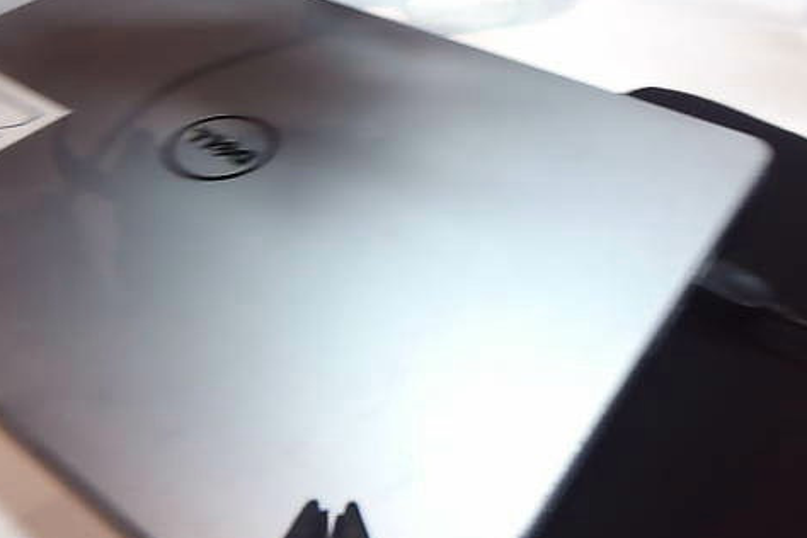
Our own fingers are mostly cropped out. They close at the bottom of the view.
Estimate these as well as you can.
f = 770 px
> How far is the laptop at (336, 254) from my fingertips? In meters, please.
approx. 0.144 m
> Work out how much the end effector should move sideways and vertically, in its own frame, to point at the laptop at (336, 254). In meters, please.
left: 0.016 m / down: 0.047 m
